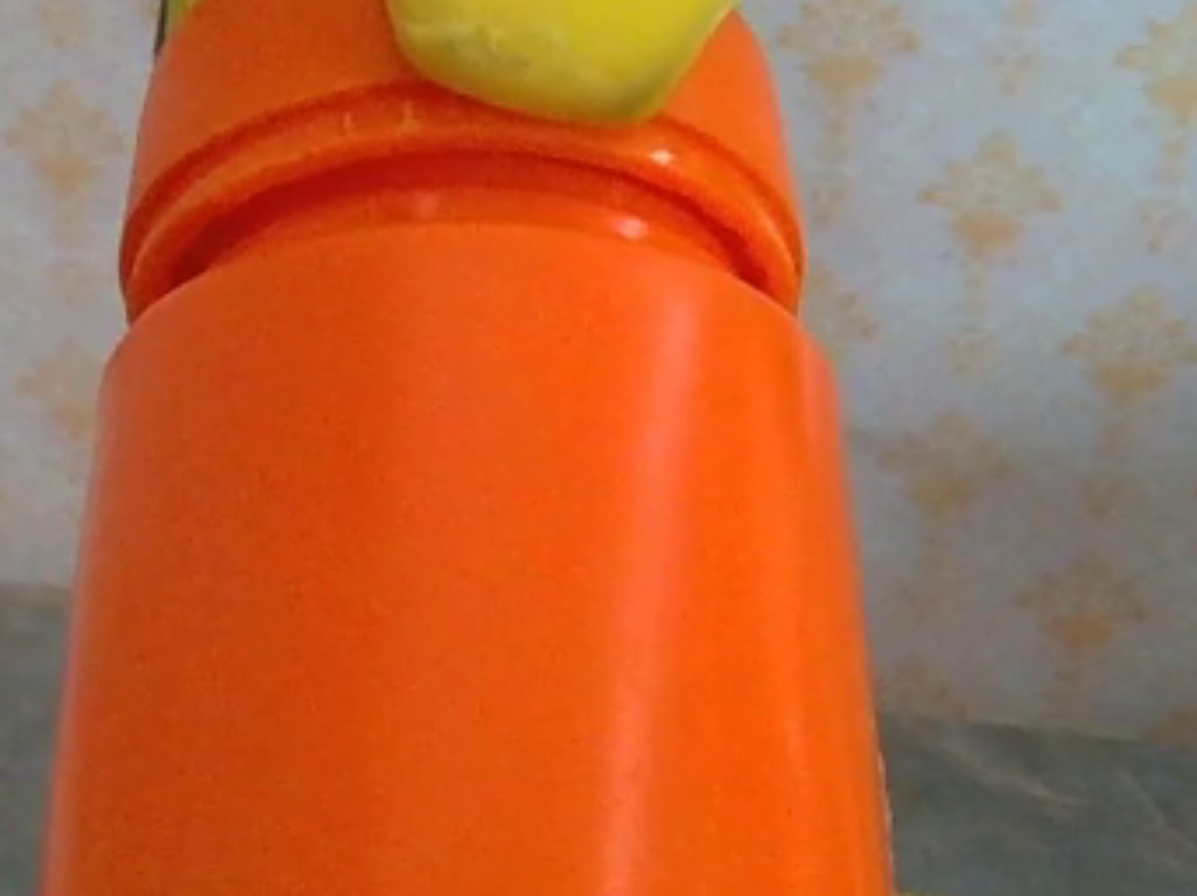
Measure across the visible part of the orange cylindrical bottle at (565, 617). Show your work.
Actual span ≈ 4.5 cm
Endpoints: (75, 617), (855, 617)
Apparent span = 855 - 75 = 780 px
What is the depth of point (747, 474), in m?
0.076
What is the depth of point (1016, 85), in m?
0.583
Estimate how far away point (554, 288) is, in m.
0.075
